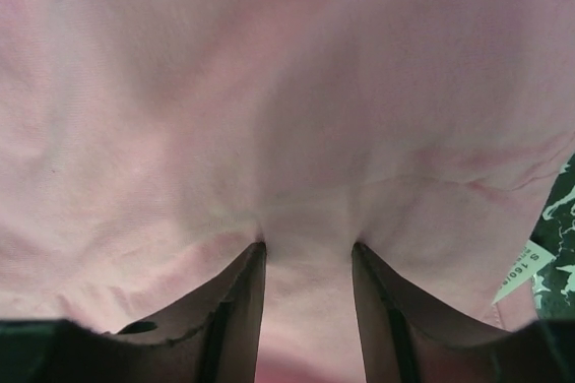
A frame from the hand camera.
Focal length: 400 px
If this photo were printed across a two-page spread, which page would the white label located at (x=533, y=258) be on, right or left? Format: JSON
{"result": "right"}
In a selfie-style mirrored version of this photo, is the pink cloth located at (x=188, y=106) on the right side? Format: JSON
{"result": "yes"}
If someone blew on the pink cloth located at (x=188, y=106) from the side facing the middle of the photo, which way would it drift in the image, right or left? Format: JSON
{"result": "left"}
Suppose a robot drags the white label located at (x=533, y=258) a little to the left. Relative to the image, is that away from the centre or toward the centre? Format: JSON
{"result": "toward the centre"}
